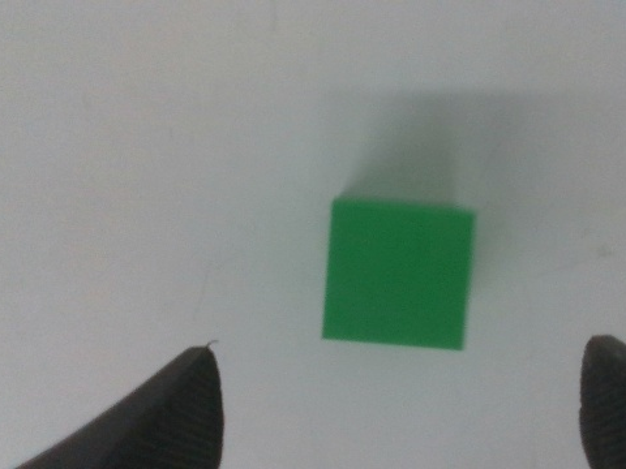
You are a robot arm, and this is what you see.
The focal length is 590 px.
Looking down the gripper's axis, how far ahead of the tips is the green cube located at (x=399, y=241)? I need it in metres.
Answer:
That'd be 0.084 metres.
